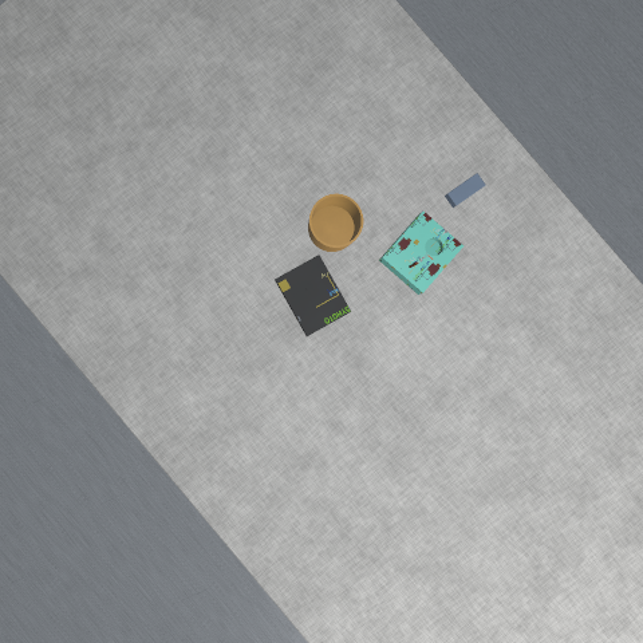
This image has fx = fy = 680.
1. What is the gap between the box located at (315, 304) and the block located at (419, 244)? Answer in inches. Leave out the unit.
3
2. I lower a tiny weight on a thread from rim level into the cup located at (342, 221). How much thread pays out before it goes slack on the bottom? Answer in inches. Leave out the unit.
3
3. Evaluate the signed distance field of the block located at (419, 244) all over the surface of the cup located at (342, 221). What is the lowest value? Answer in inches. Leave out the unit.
2
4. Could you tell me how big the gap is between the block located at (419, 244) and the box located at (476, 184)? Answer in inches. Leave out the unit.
2
